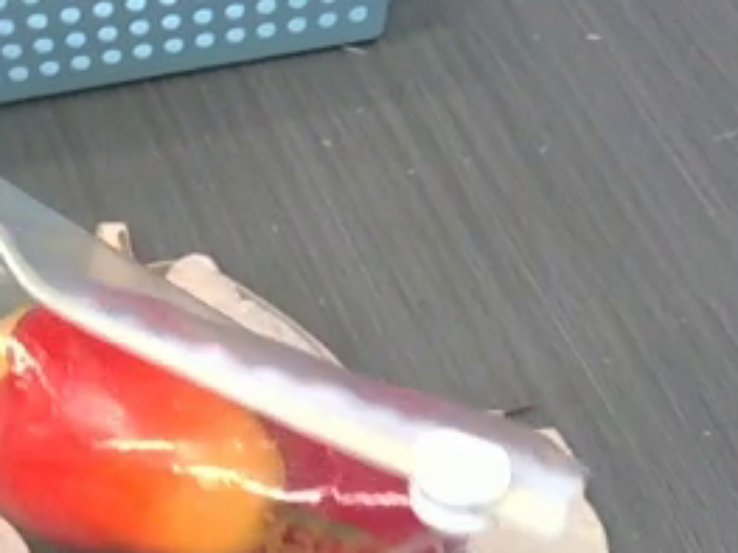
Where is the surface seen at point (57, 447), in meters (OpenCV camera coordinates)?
(-0.066, 0.036, 0.225)

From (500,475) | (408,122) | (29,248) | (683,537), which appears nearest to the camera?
(500,475)

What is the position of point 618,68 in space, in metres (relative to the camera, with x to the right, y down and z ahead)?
(0.119, -0.098, 0.574)

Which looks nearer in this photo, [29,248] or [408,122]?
[29,248]

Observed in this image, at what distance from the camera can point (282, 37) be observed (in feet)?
1.805

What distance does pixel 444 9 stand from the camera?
588 mm

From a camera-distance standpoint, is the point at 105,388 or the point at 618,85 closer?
the point at 105,388

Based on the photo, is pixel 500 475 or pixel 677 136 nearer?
pixel 500 475

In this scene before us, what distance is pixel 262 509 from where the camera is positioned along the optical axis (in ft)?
0.711

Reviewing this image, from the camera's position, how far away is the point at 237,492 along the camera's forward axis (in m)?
0.216

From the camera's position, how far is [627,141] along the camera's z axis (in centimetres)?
55.0

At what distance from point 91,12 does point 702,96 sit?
11.47 inches

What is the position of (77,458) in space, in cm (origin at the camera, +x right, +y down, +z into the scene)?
(-6.1, 3.8, 22.4)

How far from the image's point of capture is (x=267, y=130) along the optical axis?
540 millimetres

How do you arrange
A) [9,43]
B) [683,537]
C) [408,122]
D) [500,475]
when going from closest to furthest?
[500,475], [683,537], [9,43], [408,122]

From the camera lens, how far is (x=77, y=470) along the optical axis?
0.735 feet

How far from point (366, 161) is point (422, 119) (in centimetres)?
3.7

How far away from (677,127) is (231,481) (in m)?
0.396

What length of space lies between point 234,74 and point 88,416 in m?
0.358

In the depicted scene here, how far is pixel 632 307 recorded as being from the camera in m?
0.501

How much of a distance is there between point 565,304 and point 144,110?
0.219 metres

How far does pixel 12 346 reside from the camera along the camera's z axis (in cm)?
23.3

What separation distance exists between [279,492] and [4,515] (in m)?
0.069
